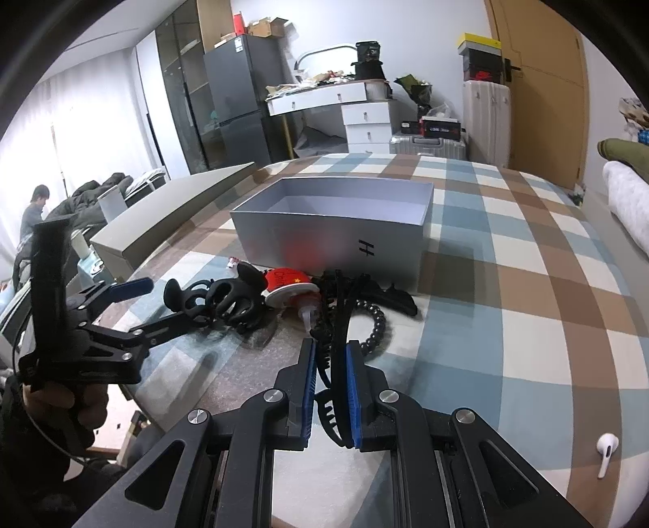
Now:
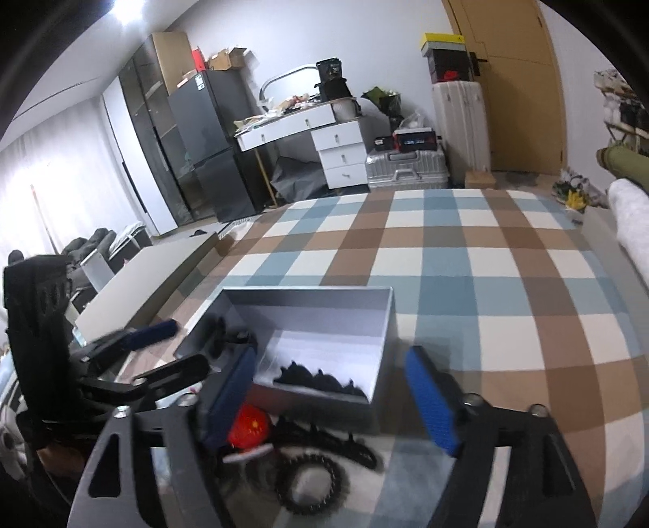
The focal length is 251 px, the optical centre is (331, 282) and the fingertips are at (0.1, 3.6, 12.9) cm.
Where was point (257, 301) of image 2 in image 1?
[309, 192]
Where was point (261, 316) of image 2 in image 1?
[308, 206]
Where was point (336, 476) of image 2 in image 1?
[380, 318]
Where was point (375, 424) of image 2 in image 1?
[415, 282]
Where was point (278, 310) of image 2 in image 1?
[325, 200]
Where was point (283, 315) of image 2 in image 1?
[330, 204]
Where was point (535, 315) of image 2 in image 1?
[538, 243]
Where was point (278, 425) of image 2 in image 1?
[322, 278]
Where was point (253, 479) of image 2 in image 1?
[296, 319]
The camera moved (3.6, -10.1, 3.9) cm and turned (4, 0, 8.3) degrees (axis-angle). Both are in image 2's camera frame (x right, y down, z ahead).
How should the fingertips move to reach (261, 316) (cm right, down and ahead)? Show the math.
Same point in image 1: (308, 206)
Lens distortion: small
With the camera's turn undone = (308, 206) rotated by (-4, 0, -8.3) degrees = (299, 229)
Parallax in y = 229 − 316 = -87 px
Pixels from centre = 229 − 282 = -53 px
Depth = (focal length × move down − pixels from centre × move ahead) / parallax = (251 × (-10.1) − (-53) × 3.9) / (-87) = (-2535.1 − (-206.7)) / (-87) = -2328.4 / (-87) = 26.8 cm
Right of the camera ≈ -7.7 cm
Down from the camera ≈ 3.8 cm
From the fingertips = (right, down, depth) − fingertips = (-7.7, 3.8, 26.8) − (0.1, 3.6, 12.9) = (-7.8, 0.2, 13.9) cm
Between the fingers? no
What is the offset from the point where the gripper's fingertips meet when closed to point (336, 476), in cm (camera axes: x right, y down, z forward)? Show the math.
Same point in image 1: (380, 318)
Lens distortion: too large to triangulate
Estimated depth ≈ 13.5 cm
Right of the camera ≈ 0.3 cm
Down from the camera ≈ 13.4 cm
From the fingertips = (right, down, depth) − fingertips = (0.3, 13.4, 13.5) − (0.1, 3.6, 12.9) = (0.2, 9.8, 0.6) cm
Between the fingers? no
